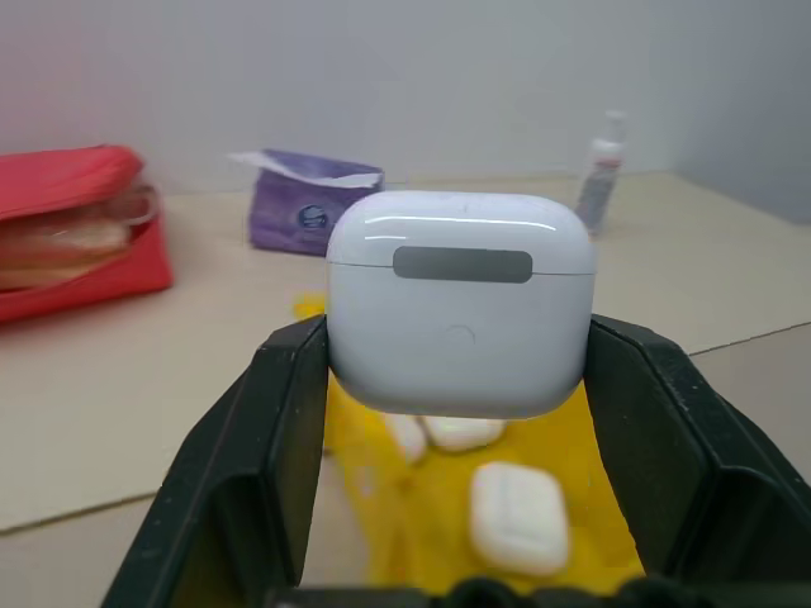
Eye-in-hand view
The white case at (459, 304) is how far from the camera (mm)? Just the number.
93

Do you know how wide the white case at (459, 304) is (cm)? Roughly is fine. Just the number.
5

